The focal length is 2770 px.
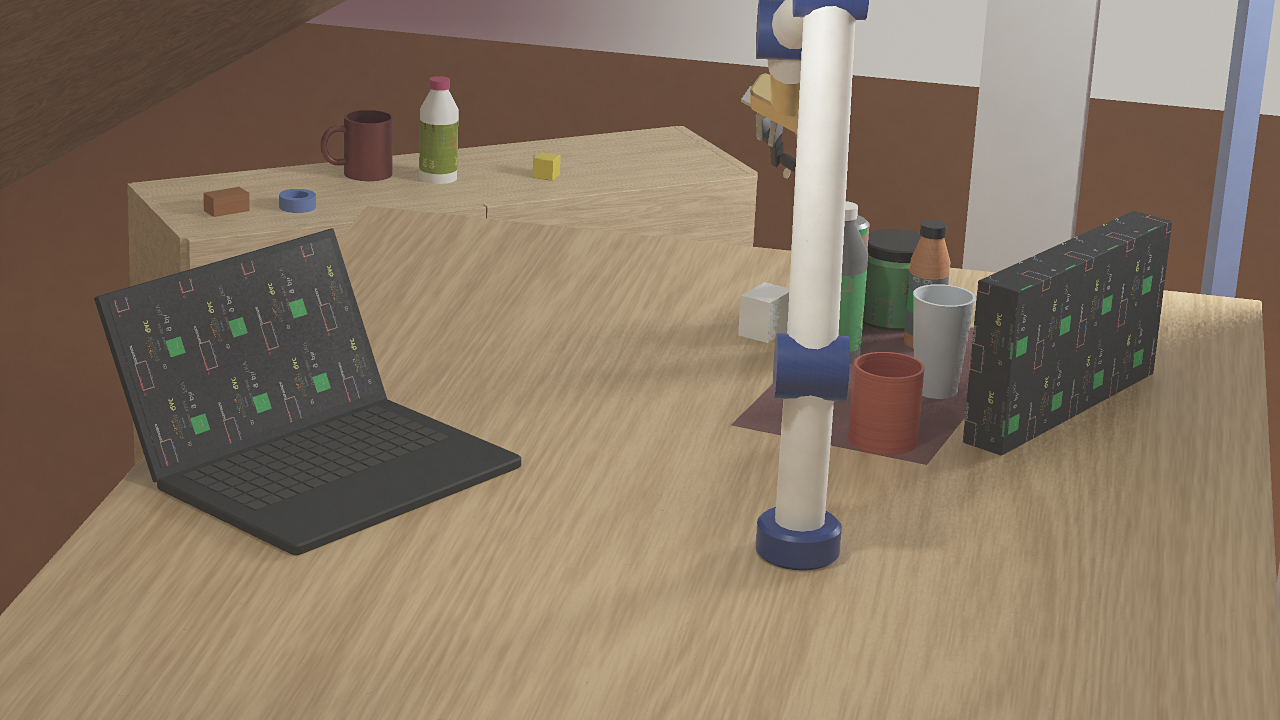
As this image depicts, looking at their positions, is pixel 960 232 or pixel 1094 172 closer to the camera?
pixel 960 232

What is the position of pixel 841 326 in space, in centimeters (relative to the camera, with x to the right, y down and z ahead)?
(22.7, -3.8, 312.6)

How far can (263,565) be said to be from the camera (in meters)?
2.610

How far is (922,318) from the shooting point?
303.3 centimetres

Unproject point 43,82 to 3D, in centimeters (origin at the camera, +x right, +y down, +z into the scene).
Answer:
(-140.5, -65.4, 652.5)

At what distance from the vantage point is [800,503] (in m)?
2.641

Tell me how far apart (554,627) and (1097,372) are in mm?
820

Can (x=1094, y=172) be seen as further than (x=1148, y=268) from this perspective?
Yes

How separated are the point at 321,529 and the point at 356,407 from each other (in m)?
0.298

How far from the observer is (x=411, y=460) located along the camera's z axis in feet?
9.250

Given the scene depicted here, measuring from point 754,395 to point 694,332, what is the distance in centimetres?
19.3

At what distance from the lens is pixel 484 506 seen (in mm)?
2754

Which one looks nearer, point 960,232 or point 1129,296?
point 1129,296

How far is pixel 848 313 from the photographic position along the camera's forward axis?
3122 millimetres

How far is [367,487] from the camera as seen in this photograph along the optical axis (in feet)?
9.036

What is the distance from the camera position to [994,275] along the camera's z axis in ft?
9.520

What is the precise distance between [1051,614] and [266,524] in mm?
752
